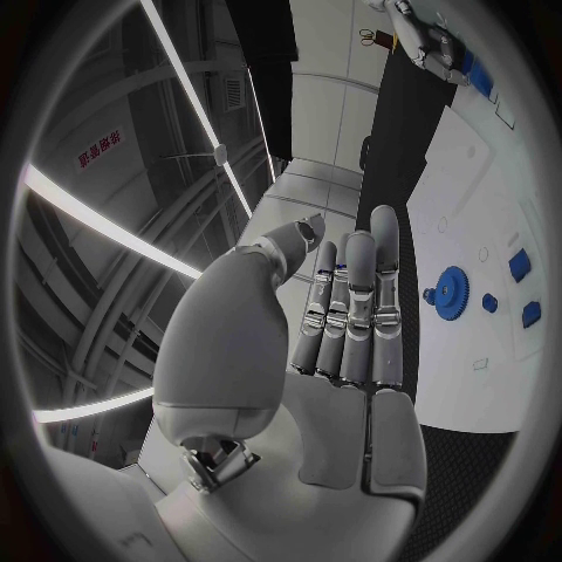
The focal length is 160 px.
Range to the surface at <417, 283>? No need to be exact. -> It's roughly 0.25 meters from the lens.
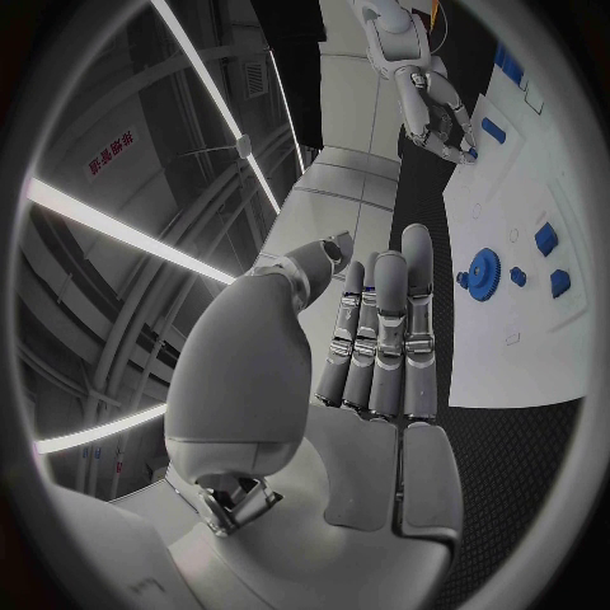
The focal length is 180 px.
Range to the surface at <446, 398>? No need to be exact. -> It's roughly 0.21 meters from the lens.
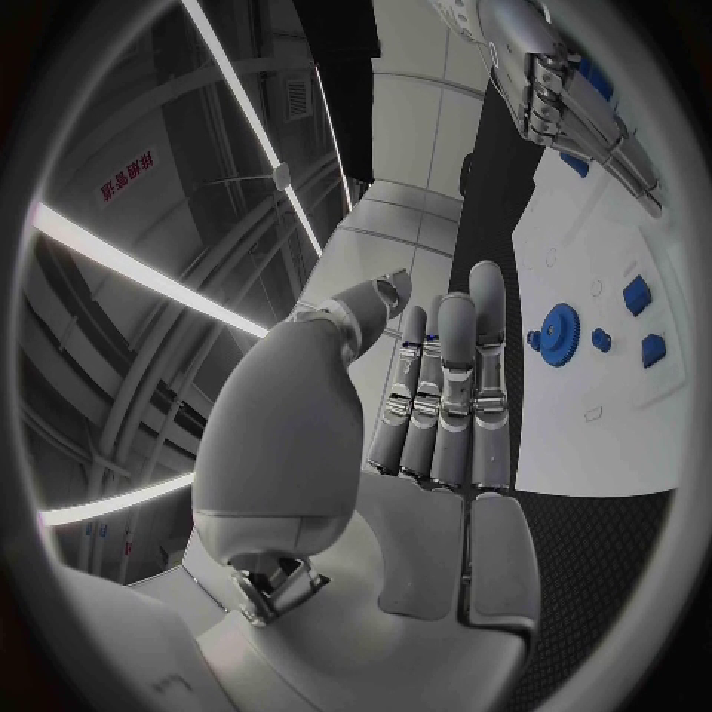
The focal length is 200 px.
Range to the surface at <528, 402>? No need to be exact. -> It's roughly 0.21 meters from the lens.
